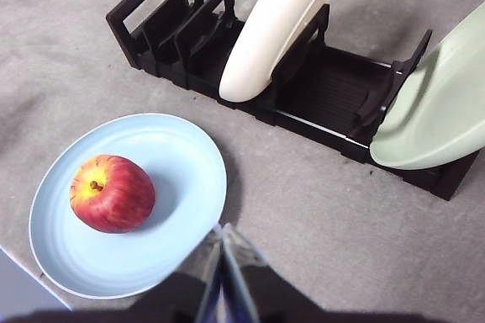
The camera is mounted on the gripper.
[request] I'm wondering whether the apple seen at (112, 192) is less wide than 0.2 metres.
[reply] yes
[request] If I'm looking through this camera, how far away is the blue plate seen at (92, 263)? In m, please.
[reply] 0.362 metres
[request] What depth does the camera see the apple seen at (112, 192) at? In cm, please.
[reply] 32.8 centimetres
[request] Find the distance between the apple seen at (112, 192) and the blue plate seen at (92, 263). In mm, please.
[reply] 84 millimetres
